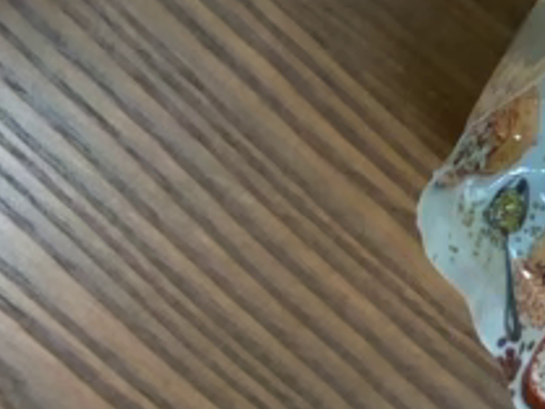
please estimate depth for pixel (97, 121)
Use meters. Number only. 0.195
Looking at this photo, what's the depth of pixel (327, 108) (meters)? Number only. 0.188
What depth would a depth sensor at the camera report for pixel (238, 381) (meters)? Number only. 0.210
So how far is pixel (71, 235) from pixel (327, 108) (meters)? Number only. 0.067
